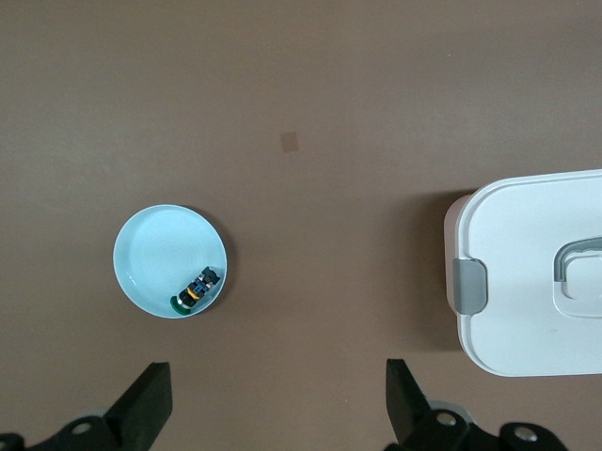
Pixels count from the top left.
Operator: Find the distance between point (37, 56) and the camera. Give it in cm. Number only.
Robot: 56.7
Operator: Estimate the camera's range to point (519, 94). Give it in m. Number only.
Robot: 0.532
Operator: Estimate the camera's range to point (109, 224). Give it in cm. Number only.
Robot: 59.3
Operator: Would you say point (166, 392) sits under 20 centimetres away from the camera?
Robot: Yep
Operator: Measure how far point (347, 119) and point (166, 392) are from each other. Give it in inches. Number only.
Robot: 19.0
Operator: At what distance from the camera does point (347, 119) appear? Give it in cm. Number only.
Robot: 55.1
